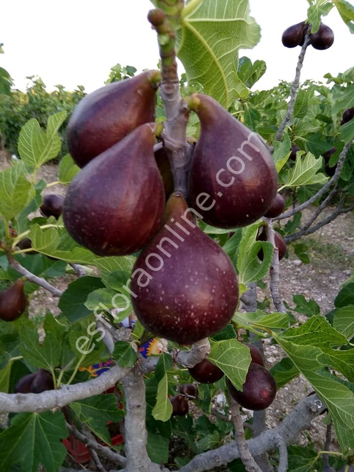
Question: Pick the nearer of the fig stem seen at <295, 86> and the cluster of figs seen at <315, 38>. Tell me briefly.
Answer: The fig stem, by the look of it.

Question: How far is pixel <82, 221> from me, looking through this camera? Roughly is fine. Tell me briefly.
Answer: 0.39 meters or so.

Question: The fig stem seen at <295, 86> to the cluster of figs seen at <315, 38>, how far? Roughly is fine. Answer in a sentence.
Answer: The distance is about 0.20 meters.

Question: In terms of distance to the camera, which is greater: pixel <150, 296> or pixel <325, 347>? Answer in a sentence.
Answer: Pixel <325, 347> is farther.

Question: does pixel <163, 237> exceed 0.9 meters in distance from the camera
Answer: no

